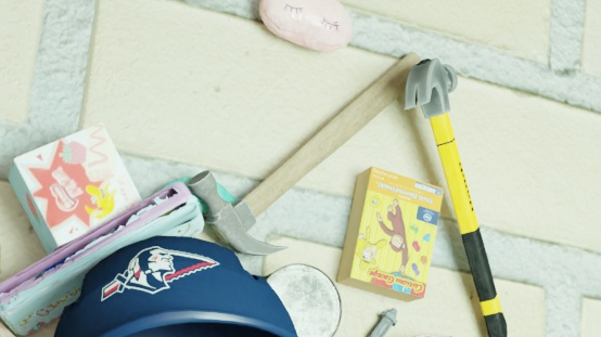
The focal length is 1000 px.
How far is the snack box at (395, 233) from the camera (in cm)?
109.1
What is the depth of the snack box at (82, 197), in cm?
96.3
